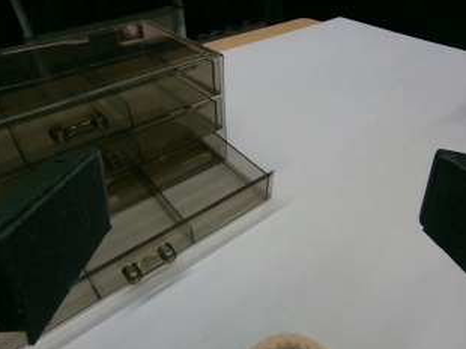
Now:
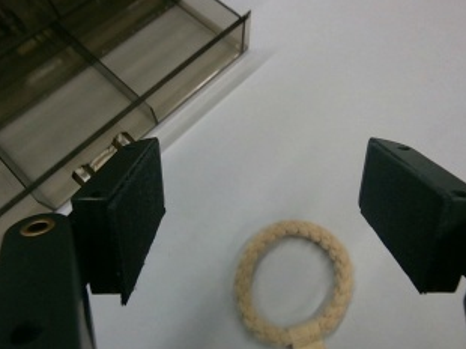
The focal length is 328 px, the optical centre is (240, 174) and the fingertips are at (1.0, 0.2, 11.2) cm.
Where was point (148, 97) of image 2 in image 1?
[190, 220]
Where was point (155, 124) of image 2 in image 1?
[192, 242]
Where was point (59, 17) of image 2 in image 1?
[142, 161]
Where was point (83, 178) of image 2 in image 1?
[131, 273]
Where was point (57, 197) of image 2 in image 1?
[104, 288]
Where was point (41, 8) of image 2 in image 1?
[131, 155]
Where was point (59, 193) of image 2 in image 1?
[107, 284]
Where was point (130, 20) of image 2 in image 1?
[186, 169]
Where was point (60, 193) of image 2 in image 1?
[108, 284]
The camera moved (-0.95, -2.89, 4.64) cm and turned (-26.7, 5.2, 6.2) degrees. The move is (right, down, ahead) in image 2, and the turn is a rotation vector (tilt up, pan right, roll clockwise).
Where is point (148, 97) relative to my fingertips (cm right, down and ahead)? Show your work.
In image 1: (190, 220)
Lens distortion: small
Without the rotation = (190, 220) rotated by (26.7, -5.2, -6.2) degrees = (153, 70)
Shift in y = 70 - 97 = -27 px
Pixels from centre = 70 - 174 = -104 px
Depth = (focal length * move down - pixels from centre * move ahead) / shift = (328 * (-2.89) - (-104) * 4.64) / (-27) = (-947.92 - (-482.56)) / (-27) = -465.36 / (-27) = 17.2 cm
Right of the camera = (x - centre x) * depth / focal length = (148 - 240) * 17.2 / 328 = -4.8 cm
Down from the camera = (y - centre y) * depth / focal length = (97 - 174) * 17.2 / 328 = -4.0 cm
Offset = (right, down, depth) - fingertips = (-4.8, -4.0, 17.2) - (1.0, 0.2, 11.2) = (-5.8, -4.2, 6.0) cm
Between the fingers? no
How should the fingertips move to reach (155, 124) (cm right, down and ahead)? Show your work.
In image 1: (192, 242)
Lens distortion: small
Without the rotation = (192, 242) rotated by (26.7, -5.2, -6.2) degrees = (159, 93)
Shift in y = 93 - 124 = -31 px
Pixels from centre = 93 - 174 = -81 px
Depth = (focal length * move down - pixels from centre * move ahead) / shift = (328 * (-2.89) - (-81) * 4.64) / (-31) = (-947.92 - (-375.84)) / (-31) = -572.08 / (-31) = 18.5 cm
Right of the camera = (x - centre x) * depth / focal length = (155 - 240) * 18.5 / 328 = -4.8 cm
Down from the camera = (y - centre y) * depth / focal length = (124 - 174) * 18.5 / 328 = -2.8 cm
Offset = (right, down, depth) - fingertips = (-4.8, -2.8, 18.5) - (1.0, 0.2, 11.2) = (-5.8, -3.0, 7.3) cm
Between the fingers? no
